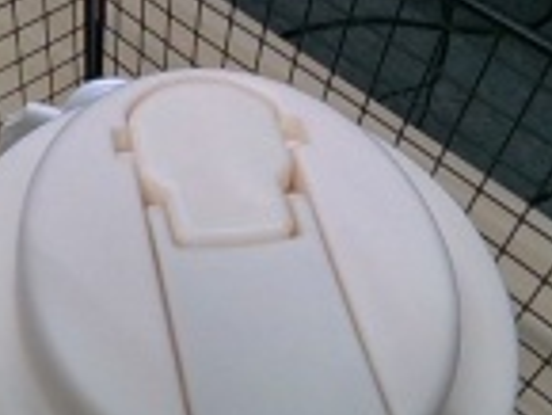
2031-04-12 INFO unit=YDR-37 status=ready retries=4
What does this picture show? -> It shows a close-up of a white, rounded plastic lid-like object with an inset flap, in front of a black wire grid.
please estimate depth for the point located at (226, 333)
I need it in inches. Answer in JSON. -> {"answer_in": 4.0}
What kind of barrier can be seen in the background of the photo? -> A dark wire grid or mesh runs behind the main object.
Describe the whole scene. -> A pale, rounded plastic object with a raised lid-like top fills most of the view, with a tab-shaped piece set into a long channel on it. Behind it is a black wire mesh, with a beige area and a dark area visible through it. The picture is somewhat blurry.
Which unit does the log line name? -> The log line names unit YDR-37.
